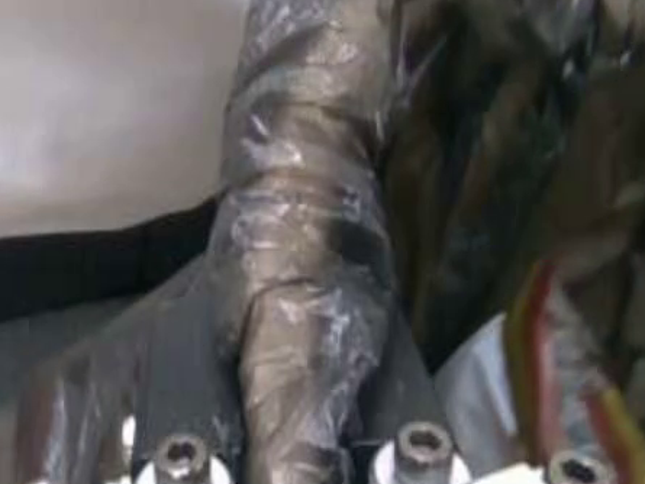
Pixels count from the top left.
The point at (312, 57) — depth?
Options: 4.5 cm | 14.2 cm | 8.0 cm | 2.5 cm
14.2 cm
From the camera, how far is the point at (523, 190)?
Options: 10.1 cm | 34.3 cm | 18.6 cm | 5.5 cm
18.6 cm
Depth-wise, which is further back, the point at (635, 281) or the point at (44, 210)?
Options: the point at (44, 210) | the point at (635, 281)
the point at (44, 210)
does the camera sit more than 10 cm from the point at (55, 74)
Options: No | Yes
Yes
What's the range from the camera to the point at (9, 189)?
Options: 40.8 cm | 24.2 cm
24.2 cm
